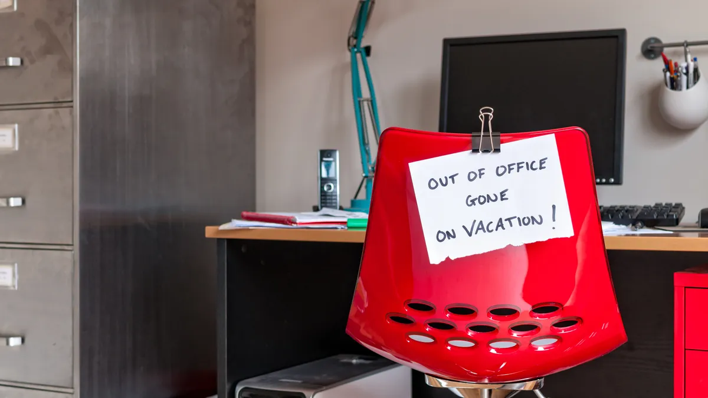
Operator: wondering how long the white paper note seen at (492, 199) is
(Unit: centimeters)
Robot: 24.4cm.
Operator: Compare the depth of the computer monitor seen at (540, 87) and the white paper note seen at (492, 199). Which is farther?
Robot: The computer monitor.
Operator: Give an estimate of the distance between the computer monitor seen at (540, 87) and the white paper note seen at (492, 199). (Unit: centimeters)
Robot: 82.5cm.
